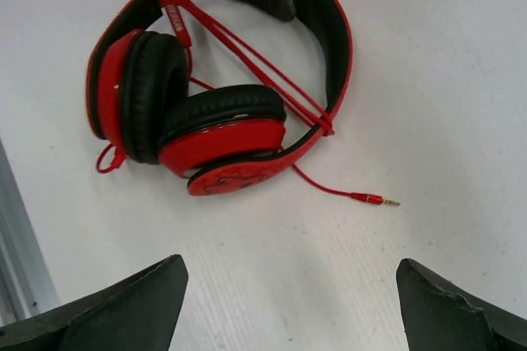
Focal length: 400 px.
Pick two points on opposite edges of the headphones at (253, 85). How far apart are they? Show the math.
Actual size: about 17.2 cm
Edge pixels: (87, 85), (347, 85)
Apparent size = 347 - 87 = 260 px
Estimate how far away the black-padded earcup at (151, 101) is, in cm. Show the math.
Actual size: about 7.9 cm
Edge pixels: (141, 162), (163, 34)
Apparent size = sqrt((163 - 141)^2 + (162 - 34)^2) = 130 px
Depth = focal length * actual size / apparent size = 400 * 7.9 / 130 = 24.3 cm
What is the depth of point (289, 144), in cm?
31.5
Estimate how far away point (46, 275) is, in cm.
30.5
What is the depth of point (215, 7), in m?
0.327
